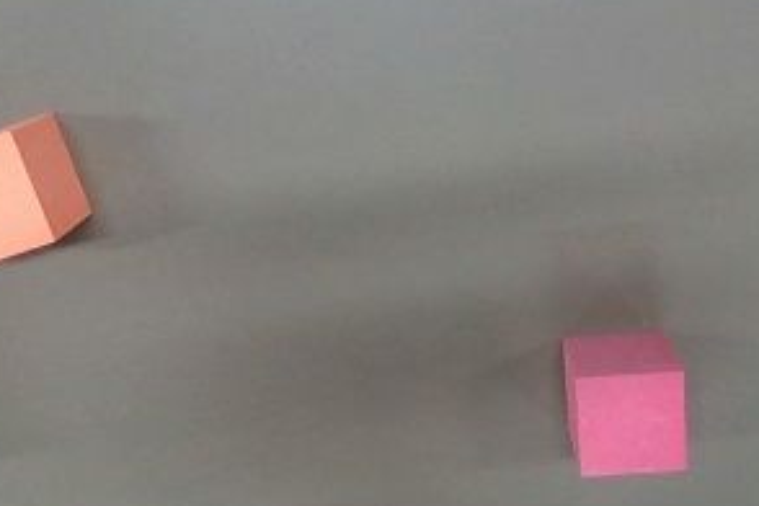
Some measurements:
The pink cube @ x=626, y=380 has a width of 0.06 metres.
